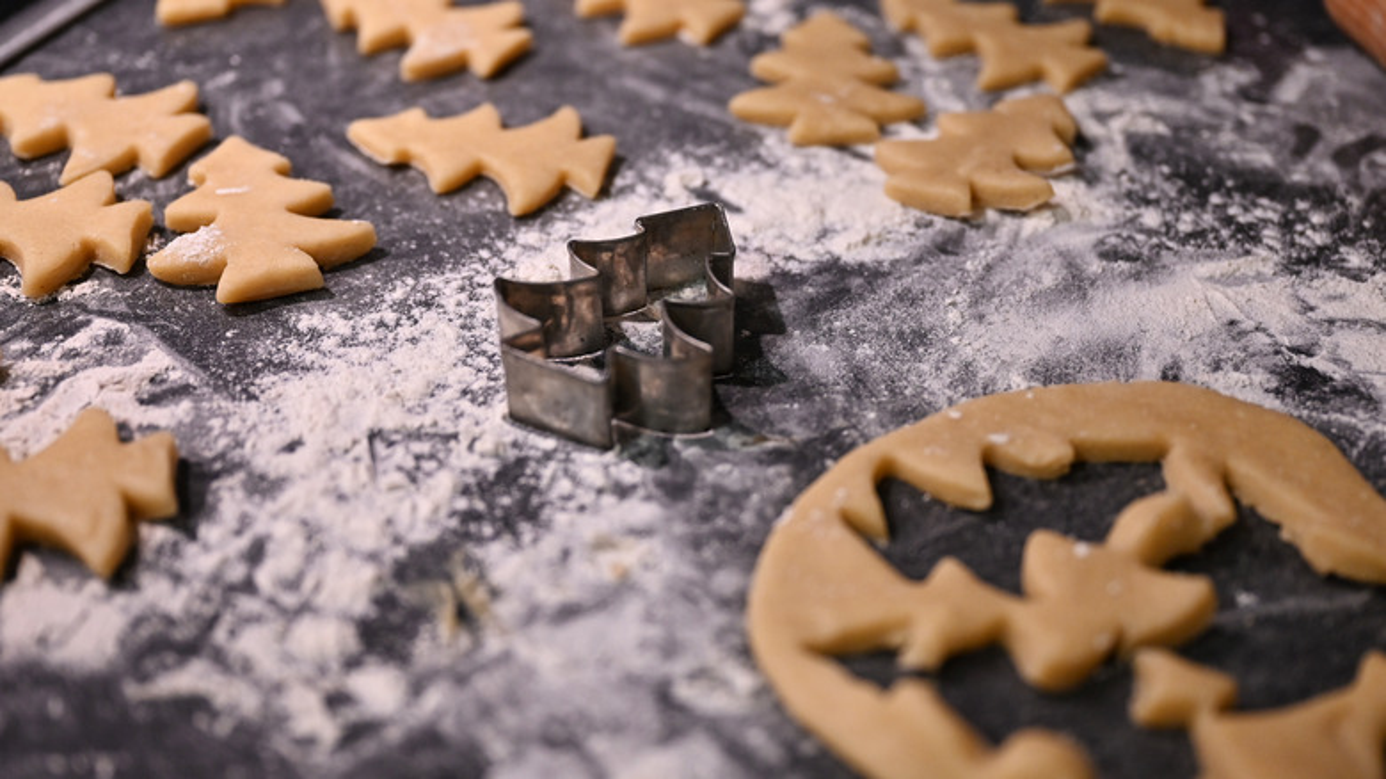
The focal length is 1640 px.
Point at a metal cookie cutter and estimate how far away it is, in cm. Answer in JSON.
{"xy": [619, 294], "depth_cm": 36.8}
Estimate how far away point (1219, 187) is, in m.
0.406
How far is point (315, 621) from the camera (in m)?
0.302
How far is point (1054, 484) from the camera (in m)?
0.326
